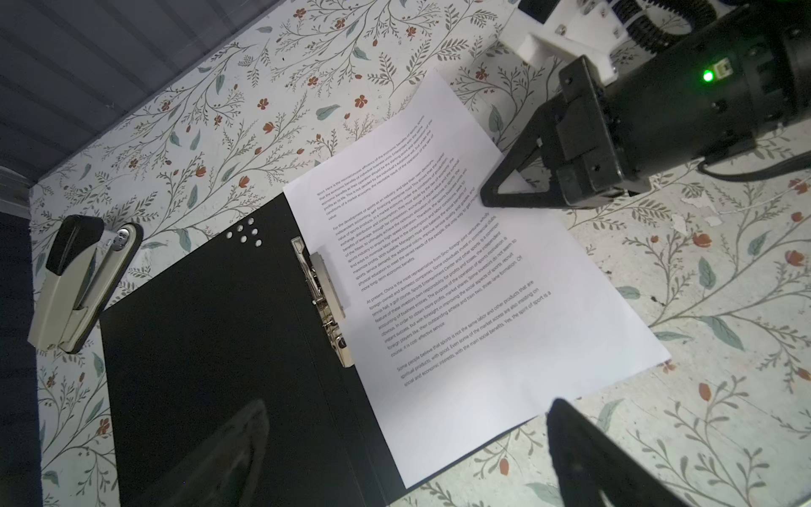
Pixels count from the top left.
How far is the files at <461, 307> in front of your fingers, counting only the gripper's forward direction? No need to be exact.
=> That'd be 15 cm.
If we only count the gripper's forward direction, how far is the stapler at <83, 281> from the fingertips? No need to be exact.
=> It's 23 cm.
Can you confirm the files at <461, 307> lies to the right of the end effector? (yes/no)
=> yes
